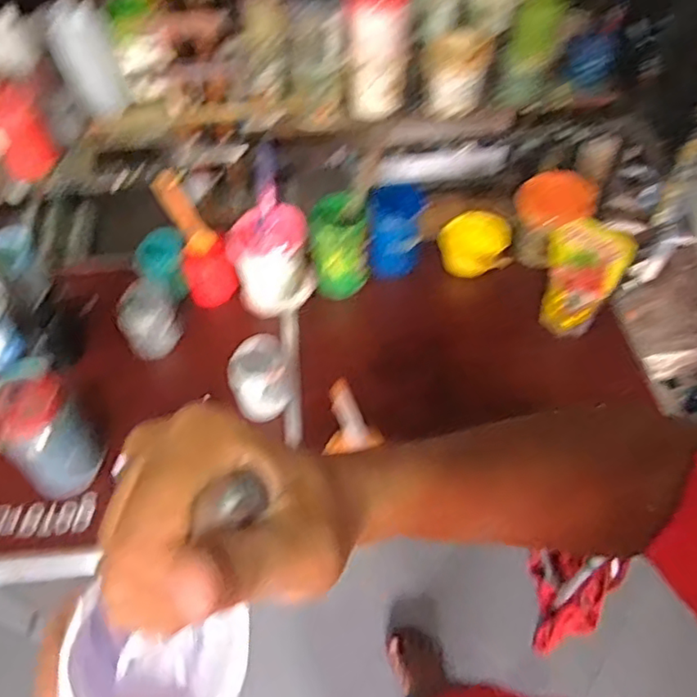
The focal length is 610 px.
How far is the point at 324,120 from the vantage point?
128.4 centimetres

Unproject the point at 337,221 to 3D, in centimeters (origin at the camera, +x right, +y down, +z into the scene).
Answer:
(-1.9, -22.1, 105.6)

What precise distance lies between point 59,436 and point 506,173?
1580 mm

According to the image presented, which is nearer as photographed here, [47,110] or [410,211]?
[410,211]

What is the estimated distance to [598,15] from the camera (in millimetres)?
1305

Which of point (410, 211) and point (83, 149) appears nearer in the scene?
point (410, 211)

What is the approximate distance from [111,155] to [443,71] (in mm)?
713

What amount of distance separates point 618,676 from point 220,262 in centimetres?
121.3

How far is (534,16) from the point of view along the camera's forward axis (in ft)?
4.025

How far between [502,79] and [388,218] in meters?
0.457

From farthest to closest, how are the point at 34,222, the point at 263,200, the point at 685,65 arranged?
the point at 34,222 > the point at 685,65 > the point at 263,200

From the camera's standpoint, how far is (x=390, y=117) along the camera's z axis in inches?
51.65

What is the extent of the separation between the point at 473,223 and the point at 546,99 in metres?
0.453

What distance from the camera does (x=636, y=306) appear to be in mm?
1856

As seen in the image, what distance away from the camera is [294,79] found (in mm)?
1231

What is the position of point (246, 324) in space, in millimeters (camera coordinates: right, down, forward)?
(-193, -46, 1147)

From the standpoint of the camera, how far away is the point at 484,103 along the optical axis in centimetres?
127.6

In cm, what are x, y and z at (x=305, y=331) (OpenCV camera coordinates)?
(-8.7, -3.4, 123.1)

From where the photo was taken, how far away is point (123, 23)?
4.129 feet

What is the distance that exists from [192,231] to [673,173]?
0.920 metres

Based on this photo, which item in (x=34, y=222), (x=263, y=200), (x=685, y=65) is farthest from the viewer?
(x=34, y=222)

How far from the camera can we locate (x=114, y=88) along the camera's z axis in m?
1.305

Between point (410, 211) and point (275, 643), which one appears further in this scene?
point (275, 643)
